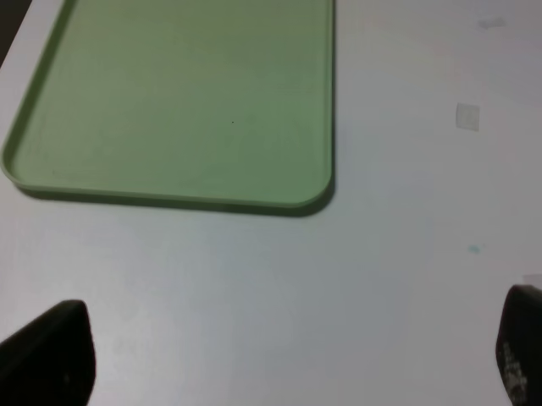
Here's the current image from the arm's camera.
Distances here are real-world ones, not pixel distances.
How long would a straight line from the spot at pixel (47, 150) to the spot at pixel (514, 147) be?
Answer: 390 mm or so.
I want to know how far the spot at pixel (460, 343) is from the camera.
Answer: Approximately 355 mm.
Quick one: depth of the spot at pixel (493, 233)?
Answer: About 400 mm from the camera.
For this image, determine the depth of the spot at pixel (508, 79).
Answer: Approximately 483 mm.
